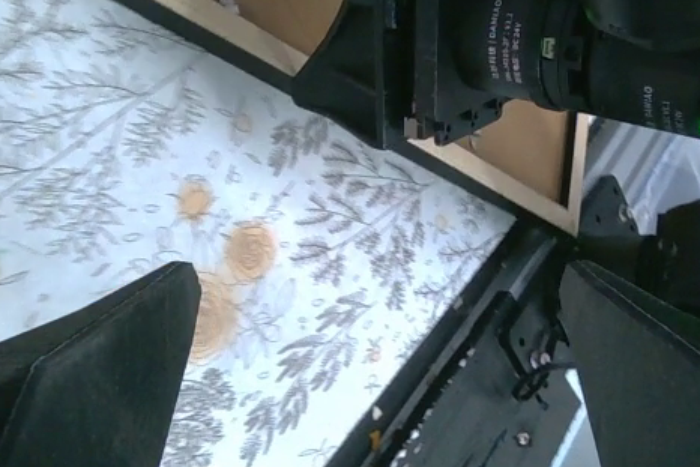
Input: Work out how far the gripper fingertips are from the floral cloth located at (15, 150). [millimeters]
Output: 183 mm.
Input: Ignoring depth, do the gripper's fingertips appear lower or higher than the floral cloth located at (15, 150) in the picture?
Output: Lower.
